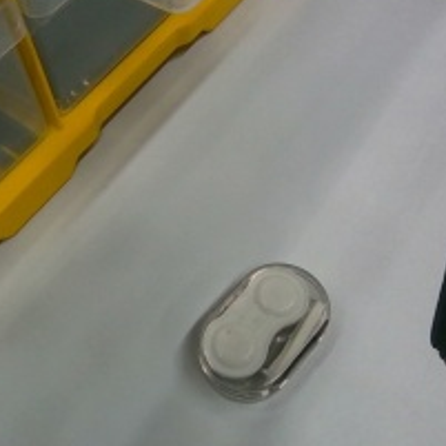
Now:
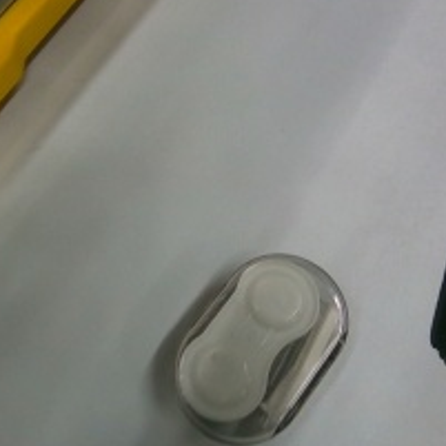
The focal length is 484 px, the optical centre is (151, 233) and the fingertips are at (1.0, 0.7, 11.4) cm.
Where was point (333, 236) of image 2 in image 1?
[326, 256]
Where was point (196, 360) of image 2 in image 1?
[215, 334]
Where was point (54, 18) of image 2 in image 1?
[125, 95]
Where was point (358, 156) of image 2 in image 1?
[348, 198]
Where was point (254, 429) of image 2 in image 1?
[257, 389]
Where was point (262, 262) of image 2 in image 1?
[268, 269]
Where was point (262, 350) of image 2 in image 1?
[264, 330]
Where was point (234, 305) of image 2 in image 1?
[245, 297]
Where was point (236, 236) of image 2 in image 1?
[251, 251]
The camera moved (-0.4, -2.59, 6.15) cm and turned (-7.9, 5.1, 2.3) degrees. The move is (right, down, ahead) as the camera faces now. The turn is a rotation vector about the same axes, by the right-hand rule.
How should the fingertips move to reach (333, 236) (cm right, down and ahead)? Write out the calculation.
Match in image 1: (326, 256)
Lens distortion: small
Corrected for the turn = (326, 256) rotated by (7.9, -5.1, -2.3) degrees = (279, 183)
Parallax in x = 279 - 333 = -54 px
Pixels from centre = 279 - 151 = 128 px
Depth = (focal length · move right - pixels from centre · move ahead) / parallax = (484 · (-0.4) - 128 · 6.15) / (-54) = (-193.6 - 787.2) / (-54) = -980.8 / (-54) = 18.2 cm
Right of the camera = (x - centre x) · depth / focal length = (333 - 151) · 18.2 / 484 = 6.8 cm
Down from the camera = (y - centre y) · depth / focal length = (236 - 233) · 18.2 / 484 = 0.1 cm
From the fingertips = (right, down, depth) - fingertips = (6.8, 0.1, 18.2) - (1.0, 0.7, 11.4) = (5.8, -0.6, 6.8) cm
Would the fingertips close on that exact spot? no
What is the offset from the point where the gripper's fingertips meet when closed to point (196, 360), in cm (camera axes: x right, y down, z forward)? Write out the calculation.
Match in image 1: (215, 334)
Lens distortion: small
Corrected for the turn = (215, 334) rotated by (7.9, -5.1, -2.3) degrees = (173, 264)
Parallax in y = 264 - 360 = -96 px
Pixels from centre = 264 - 233 = 31 px
Depth = (focal length · move down - pixels from centre · move ahead) / parallax = (484 · (-2.59) - 31 · 6.15) / (-96) = (-1253.56 - 190.65) / (-96) = -1444.21 / (-96) = 15.0 cm
Right of the camera = (x - centre x) · depth / focal length = (196 - 151) · 15.0 / 484 = 1.4 cm
Down from the camera = (y - centre y) · depth / focal length = (360 - 233) · 15.0 / 484 = 3.9 cm
From the fingertips = (right, down, depth) - fingertips = (1.4, 3.9, 15.0) - (1.0, 0.7, 11.4) = (0.4, 3.2, 3.6) cm
Would the fingertips close on that exact spot? no
